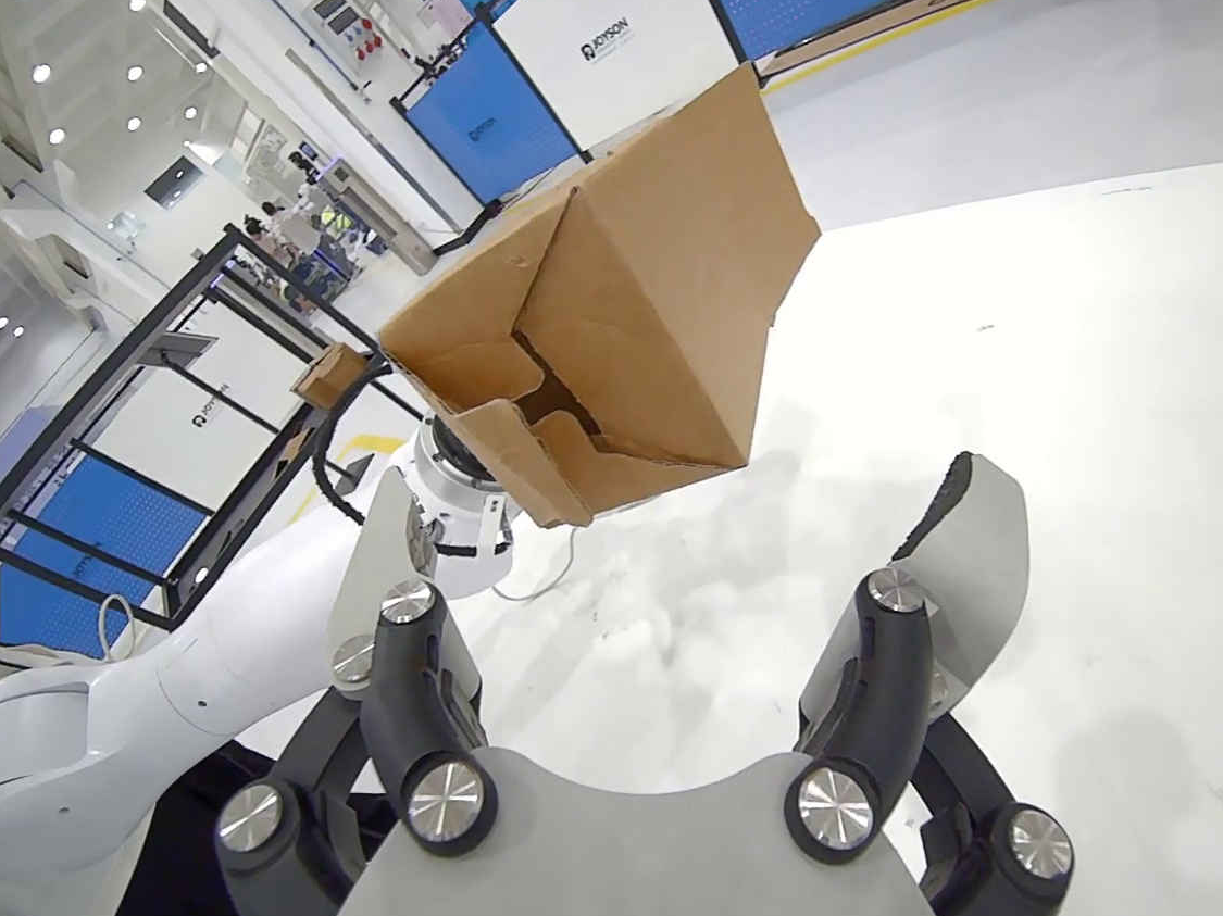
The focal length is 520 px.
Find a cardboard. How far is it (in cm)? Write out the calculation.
Location: (338, 365)
Edge pixels: (306, 400), (354, 349)
Size in pixels = sqrt((354 - 306)^2 + (400 - 349)^2) = 70 px
Actual size ≈ 16.2 cm
Distance = focal length * actual size / size in pixels = 520 * 16.2 / 70 = 120.3 cm
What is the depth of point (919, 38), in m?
2.090
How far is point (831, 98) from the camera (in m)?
2.231
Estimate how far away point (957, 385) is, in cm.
34.2
